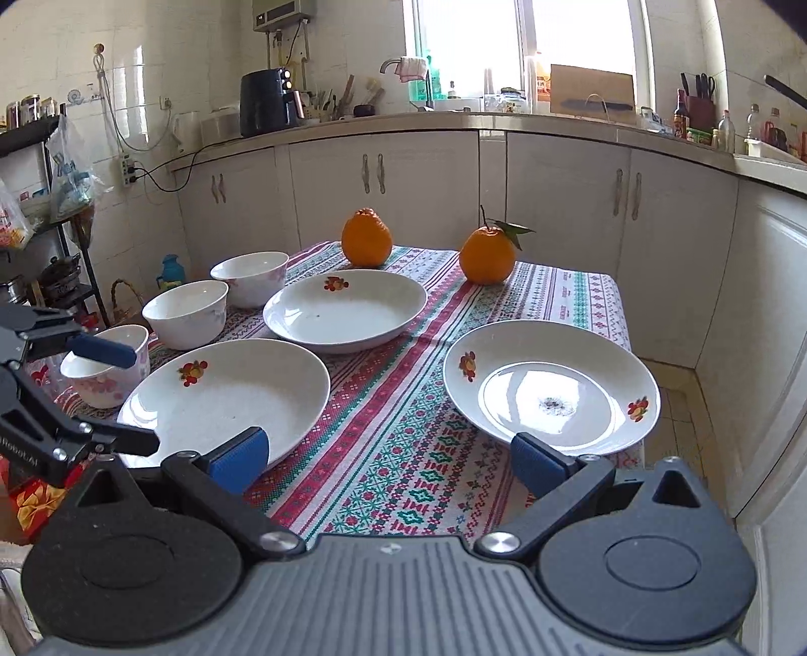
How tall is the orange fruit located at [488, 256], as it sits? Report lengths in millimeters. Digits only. 75
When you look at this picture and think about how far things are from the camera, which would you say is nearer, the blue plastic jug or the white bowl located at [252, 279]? white bowl
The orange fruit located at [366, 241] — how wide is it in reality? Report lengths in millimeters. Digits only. 87
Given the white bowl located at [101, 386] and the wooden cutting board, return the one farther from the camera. wooden cutting board
